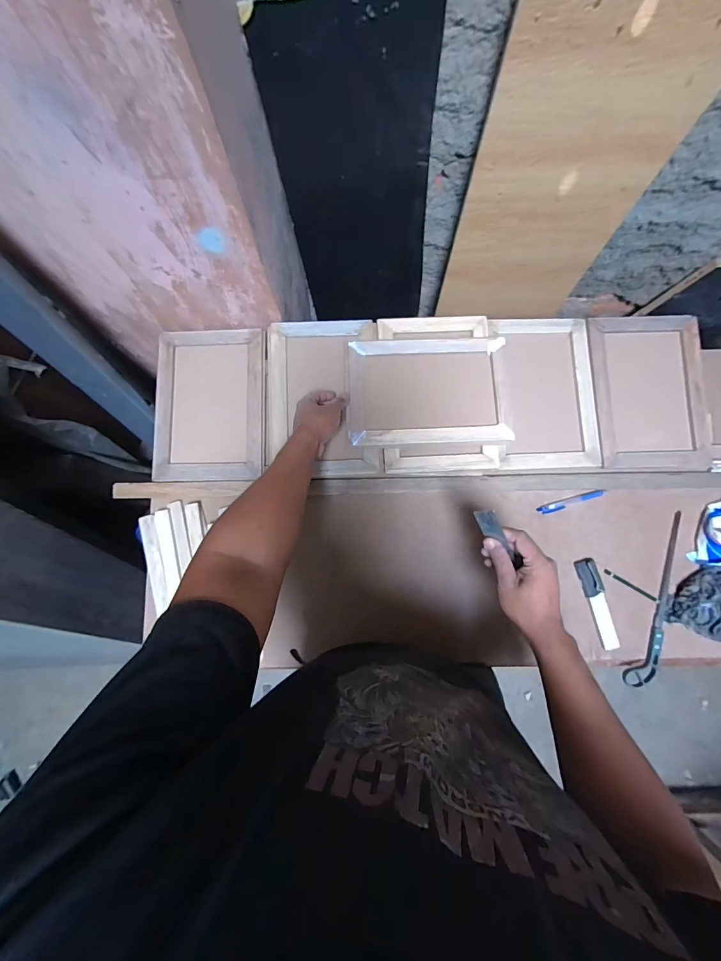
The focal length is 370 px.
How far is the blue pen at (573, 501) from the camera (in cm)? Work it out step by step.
Edge pixels: (536, 512), (604, 491)
Actual size parallel to the image plane ≈ 13.7 cm
Size in pixels = sqrt((604 - 536)^2 + (512 - 491)^2) = 71 px
Depth = focal length * actual size / size in pixels = 370 * 13.7 / 71 = 71.4 cm
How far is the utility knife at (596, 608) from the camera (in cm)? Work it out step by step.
Edge pixels: (583, 558), (614, 650)
Actual size parallel to the image plane ≈ 17.9 cm
Size in pixels = sqrt((614 - 583)^2 + (650 - 558)^2) = 97 px
Depth = focal length * actual size / size in pixels = 370 * 17.9 / 97 = 68.3 cm
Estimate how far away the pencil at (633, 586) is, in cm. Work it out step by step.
Edge pixels: (603, 569), (657, 602)
Actual size parallel to the image plane ≈ 11.8 cm
Size in pixels = sqrt((657 - 603)^2 + (602 - 569)^2) = 63 px
Depth = focal length * actual size / size in pixels = 370 * 11.8 / 63 = 69.3 cm
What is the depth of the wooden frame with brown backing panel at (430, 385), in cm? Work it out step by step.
Edge pixels: (348, 394), (500, 390)
Actual size parallel to the image plane ≈ 28.1 cm
Size in pixels = sqrt((500 - 348)^2 + (394 - 390)^2) = 152 px
Depth = focal length * actual size / size in pixels = 370 * 28.1 / 152 = 68.4 cm
